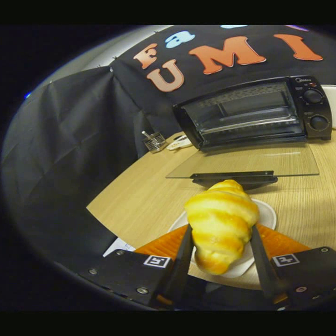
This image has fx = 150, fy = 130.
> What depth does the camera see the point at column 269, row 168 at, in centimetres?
Depth: 25.6 centimetres.
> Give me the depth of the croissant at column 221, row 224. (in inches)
Estimated at 4.2 inches.
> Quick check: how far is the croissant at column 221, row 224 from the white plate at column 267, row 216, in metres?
It's about 0.117 metres.
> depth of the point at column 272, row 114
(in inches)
Around 11.7 inches.
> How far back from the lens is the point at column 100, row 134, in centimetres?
The depth is 111.6 centimetres.
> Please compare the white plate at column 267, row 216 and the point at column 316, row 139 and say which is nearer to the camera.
It looks like the white plate at column 267, row 216 is nearer.
